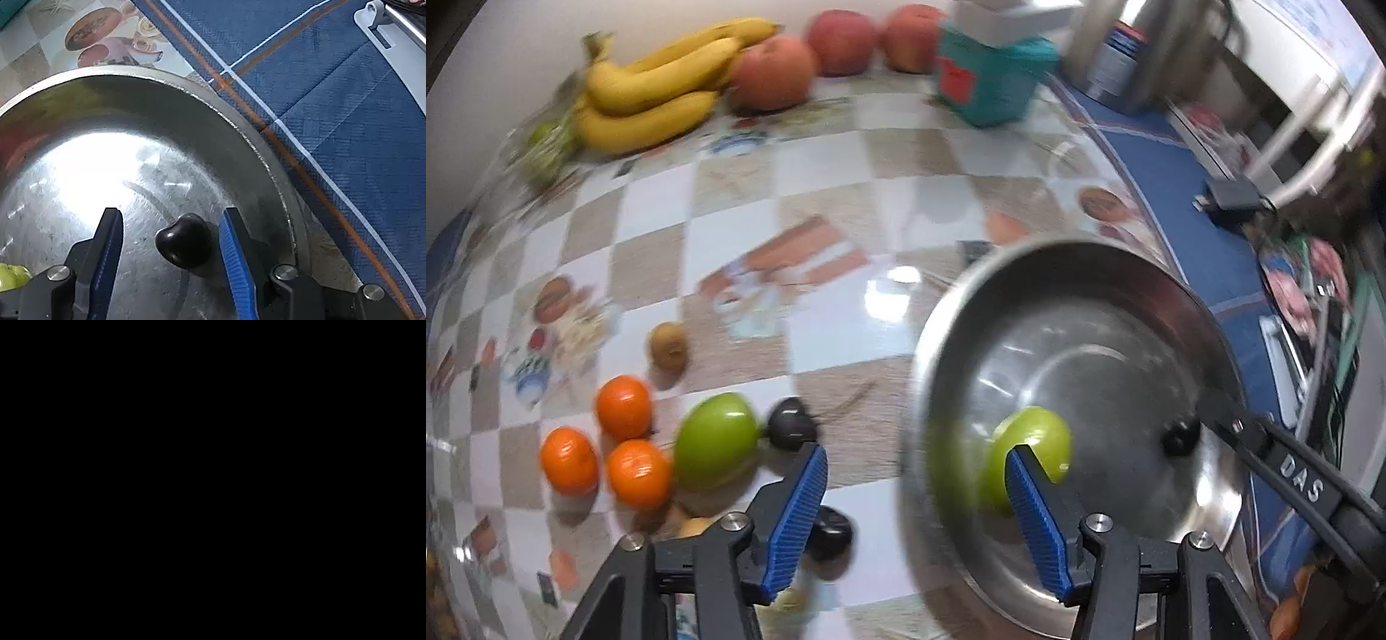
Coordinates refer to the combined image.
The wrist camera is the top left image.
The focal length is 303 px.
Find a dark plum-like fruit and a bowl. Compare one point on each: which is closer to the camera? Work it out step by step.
Dark plum-like fruit: at (184, 242), depth ≈ 14.4 cm
Bowl: at (121, 76), depth ≈ 17.5 cm
Depths: 14.4 < 17.5
Answer: dark plum-like fruit
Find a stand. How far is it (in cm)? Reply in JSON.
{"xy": [407, 70], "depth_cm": 16.9}
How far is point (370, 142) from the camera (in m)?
0.161
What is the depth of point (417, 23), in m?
0.155
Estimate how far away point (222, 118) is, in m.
0.152
